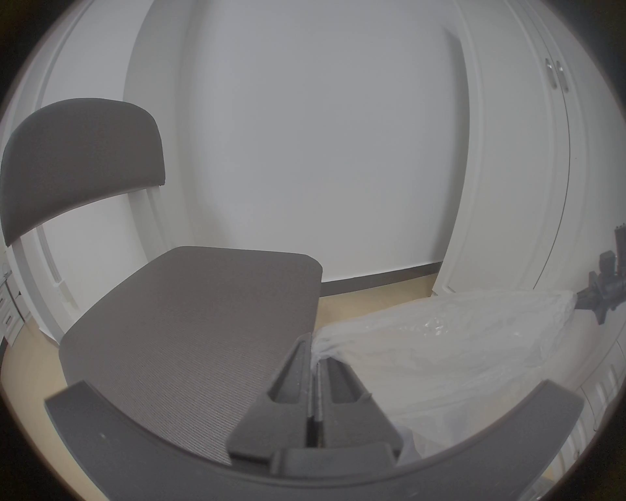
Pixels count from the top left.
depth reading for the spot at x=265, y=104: 0.441 m
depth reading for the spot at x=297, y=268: 0.282 m
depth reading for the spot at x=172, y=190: 0.432 m
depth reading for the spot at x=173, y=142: 0.395 m
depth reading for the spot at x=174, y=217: 0.452 m
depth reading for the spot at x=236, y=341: 0.149 m
